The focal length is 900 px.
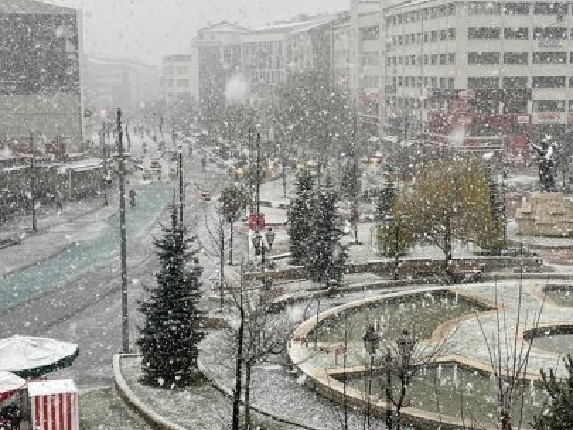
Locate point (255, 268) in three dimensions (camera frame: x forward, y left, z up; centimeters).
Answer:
(3339, 112, -194)

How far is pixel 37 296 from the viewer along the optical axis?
32353mm

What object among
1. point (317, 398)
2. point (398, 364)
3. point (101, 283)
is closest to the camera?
point (398, 364)

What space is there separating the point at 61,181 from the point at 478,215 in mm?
36321

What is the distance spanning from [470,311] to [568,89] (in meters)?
56.1

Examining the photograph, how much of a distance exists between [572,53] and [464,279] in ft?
172

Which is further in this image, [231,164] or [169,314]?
[231,164]

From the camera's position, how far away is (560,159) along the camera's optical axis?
199 feet

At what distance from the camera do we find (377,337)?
17.1 m

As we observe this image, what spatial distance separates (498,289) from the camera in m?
28.5

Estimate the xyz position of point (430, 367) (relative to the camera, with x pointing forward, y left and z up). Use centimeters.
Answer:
(2104, -339, -358)

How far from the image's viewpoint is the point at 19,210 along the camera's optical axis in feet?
185

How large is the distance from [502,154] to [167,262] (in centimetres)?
5478

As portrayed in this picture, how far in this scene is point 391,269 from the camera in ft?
108

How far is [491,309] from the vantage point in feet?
85.2

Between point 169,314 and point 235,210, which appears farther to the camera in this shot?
point 235,210

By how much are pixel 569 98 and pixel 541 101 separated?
8.65 ft

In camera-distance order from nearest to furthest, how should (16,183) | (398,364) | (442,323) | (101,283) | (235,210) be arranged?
(398,364) → (442,323) → (101,283) → (235,210) → (16,183)

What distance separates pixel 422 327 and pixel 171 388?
24.7 ft

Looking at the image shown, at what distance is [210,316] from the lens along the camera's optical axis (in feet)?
88.6

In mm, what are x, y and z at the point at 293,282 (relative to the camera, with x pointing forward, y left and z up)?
(31742, -258, -2349)

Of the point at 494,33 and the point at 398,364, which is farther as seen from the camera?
the point at 494,33

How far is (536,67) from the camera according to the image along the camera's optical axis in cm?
7651
